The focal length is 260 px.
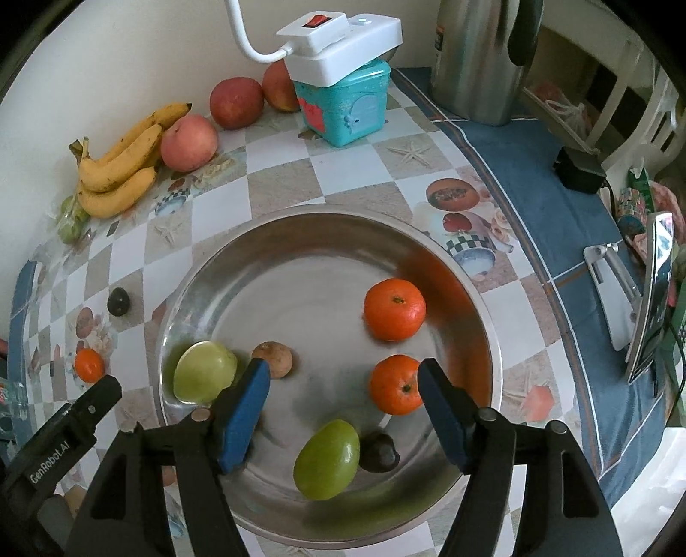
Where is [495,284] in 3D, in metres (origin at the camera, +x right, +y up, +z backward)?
(0.121, 0.008, -0.183)

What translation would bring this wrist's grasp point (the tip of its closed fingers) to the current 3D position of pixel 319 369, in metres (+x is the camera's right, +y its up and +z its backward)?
(-0.017, -0.015, -0.048)

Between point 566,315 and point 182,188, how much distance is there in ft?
1.35

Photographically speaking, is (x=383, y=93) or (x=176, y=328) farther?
(x=383, y=93)

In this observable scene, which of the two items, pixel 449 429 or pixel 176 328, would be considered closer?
pixel 449 429

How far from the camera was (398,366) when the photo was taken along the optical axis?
147 mm

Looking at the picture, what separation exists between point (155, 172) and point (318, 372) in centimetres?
30.9

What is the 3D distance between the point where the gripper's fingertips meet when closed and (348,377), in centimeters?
4.9

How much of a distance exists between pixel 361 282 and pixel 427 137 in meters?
0.19

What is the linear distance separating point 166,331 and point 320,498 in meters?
0.15

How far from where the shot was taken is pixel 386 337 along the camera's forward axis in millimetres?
162

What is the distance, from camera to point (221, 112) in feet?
0.79

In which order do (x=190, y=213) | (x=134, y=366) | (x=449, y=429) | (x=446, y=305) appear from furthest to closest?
(x=190, y=213) → (x=134, y=366) → (x=446, y=305) → (x=449, y=429)

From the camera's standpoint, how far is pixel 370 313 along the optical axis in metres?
0.16

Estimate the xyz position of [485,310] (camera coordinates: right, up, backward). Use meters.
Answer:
(0.089, -0.010, -0.146)

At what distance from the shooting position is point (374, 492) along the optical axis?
0.14 metres

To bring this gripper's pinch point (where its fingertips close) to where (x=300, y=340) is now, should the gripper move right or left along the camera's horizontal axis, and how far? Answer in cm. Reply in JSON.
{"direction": "left", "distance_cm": 3.1}

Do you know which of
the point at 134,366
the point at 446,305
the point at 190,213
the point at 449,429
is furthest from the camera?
the point at 190,213

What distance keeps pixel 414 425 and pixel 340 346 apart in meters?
0.08

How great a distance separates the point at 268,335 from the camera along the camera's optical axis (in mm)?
187

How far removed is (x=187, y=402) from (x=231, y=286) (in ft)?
0.32

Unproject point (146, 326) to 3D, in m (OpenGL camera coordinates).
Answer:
(-0.185, -0.031, -0.199)

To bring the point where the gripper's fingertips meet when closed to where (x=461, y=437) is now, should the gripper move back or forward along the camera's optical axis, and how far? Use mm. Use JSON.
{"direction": "back", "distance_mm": 65}

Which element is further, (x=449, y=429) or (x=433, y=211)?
(x=433, y=211)

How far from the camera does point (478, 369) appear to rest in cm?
14.5

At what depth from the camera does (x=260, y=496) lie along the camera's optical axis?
0.14 m

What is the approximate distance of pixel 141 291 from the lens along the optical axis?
0.21 metres
